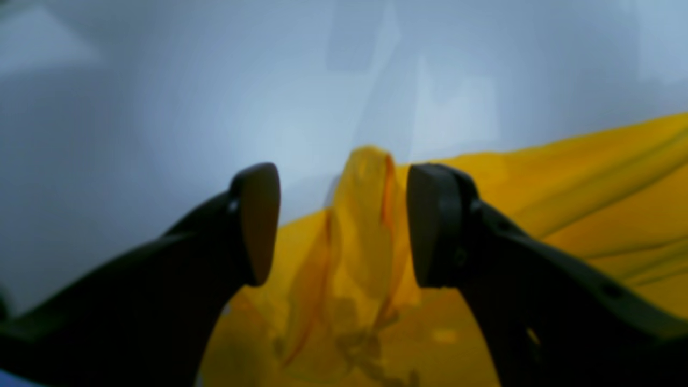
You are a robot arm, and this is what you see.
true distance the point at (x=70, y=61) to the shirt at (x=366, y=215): 26.2 centimetres.
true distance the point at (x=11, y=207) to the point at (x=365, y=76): 28.7 centimetres.
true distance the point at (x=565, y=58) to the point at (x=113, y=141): 32.7 centimetres.
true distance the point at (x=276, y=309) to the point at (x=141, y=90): 19.2 centimetres.
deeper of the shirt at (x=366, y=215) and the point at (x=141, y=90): The point at (x=141, y=90).
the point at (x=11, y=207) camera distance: 21.9 centimetres.
